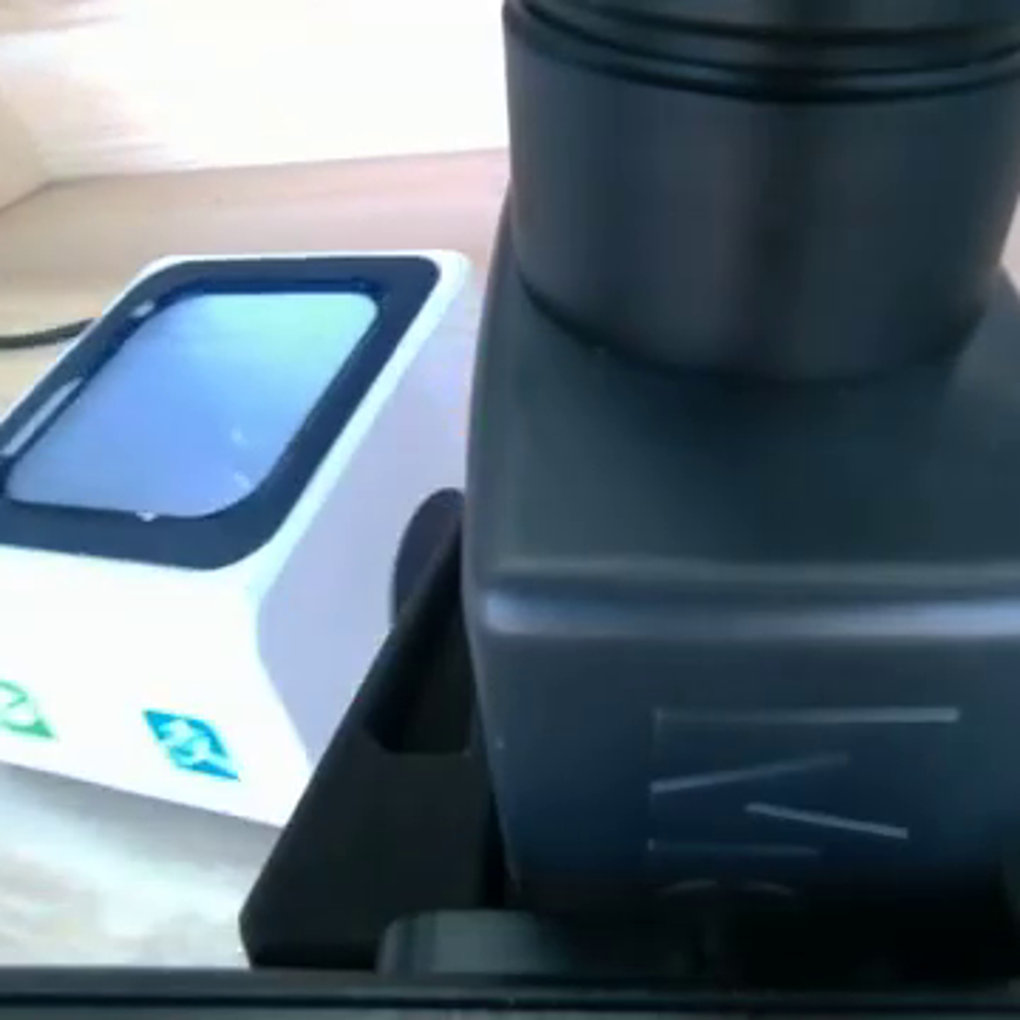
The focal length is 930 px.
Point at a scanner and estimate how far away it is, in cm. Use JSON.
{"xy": [182, 525], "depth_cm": 15.5}
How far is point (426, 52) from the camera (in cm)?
44.4
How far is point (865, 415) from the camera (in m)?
0.06
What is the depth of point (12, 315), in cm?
39.2
